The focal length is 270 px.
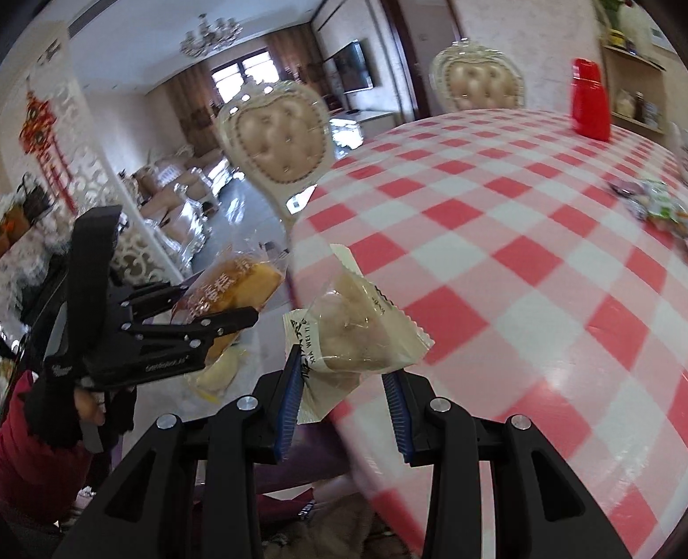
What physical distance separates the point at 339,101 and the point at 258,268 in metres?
5.093

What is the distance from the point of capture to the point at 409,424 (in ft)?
0.230

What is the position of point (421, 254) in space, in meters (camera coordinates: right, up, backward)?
(0.076, 0.025, -0.258)

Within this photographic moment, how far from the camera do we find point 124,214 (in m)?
1.329

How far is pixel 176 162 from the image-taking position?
133.47 inches

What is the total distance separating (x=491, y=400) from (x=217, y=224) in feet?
10.586

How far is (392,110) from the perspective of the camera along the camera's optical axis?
2.784 meters

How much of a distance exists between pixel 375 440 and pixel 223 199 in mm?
4109

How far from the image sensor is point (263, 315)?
448 mm

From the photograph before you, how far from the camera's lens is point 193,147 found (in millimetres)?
4111

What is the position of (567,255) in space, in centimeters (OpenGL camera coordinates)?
(21.8, 2.5, -19.9)

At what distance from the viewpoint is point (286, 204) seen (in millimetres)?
1116

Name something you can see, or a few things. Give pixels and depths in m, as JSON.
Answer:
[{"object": "pale pastry packet", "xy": [360, 332], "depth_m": 0.102}]

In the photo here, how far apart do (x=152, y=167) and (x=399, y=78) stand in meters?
3.240

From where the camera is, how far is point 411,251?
26.5 centimetres

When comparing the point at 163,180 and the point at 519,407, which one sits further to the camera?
the point at 163,180

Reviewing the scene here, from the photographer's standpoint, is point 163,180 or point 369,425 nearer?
point 369,425

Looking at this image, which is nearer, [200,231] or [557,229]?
[557,229]
